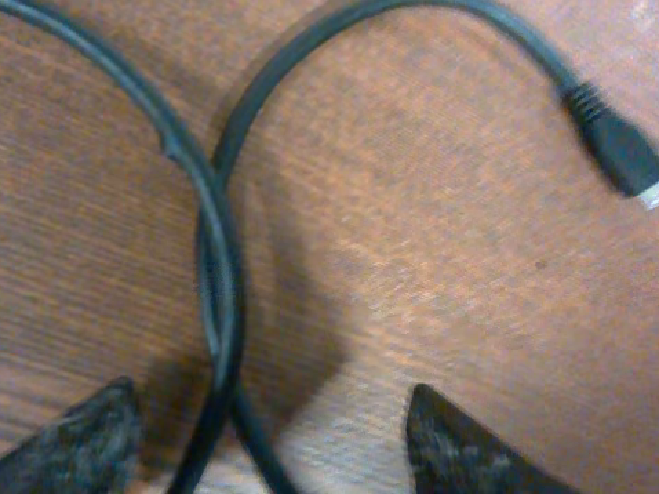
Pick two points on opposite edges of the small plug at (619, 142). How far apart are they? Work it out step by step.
Physical size ~ 1.6 cm
Edge pixels: (597, 161), (637, 129)
Size in the image = sqrt((637 - 597)**2 + (161 - 129)**2) = 51 px
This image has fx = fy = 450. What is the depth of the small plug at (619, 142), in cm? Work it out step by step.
Depth = focal length * physical size / size in the image = 450 * 1.6 / 51 = 14.1 cm
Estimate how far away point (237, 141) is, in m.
0.116
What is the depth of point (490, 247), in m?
0.137
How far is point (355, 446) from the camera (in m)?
0.116
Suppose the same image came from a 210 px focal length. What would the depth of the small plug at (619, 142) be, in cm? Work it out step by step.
Depth = focal length * physical size / size in the image = 210 * 1.6 / 51 = 6.6 cm
